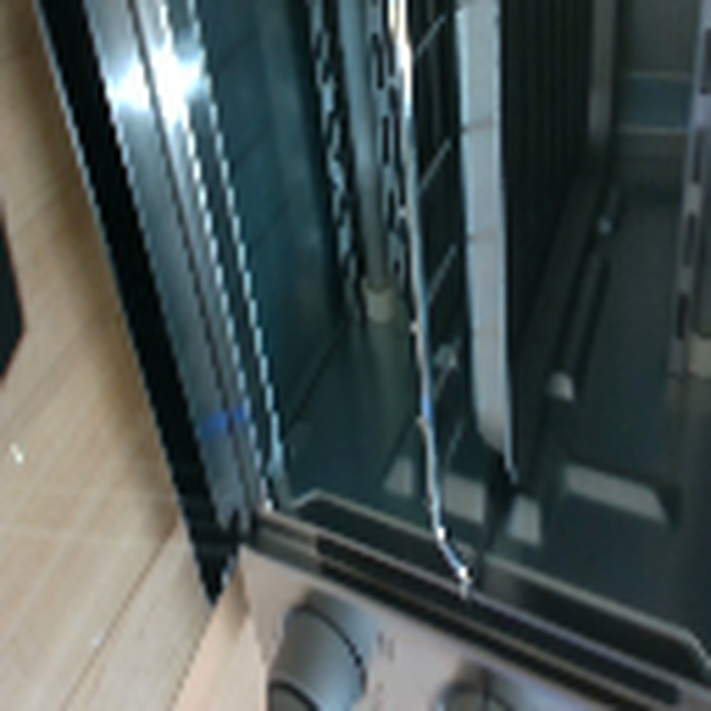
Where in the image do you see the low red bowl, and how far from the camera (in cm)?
not in frame
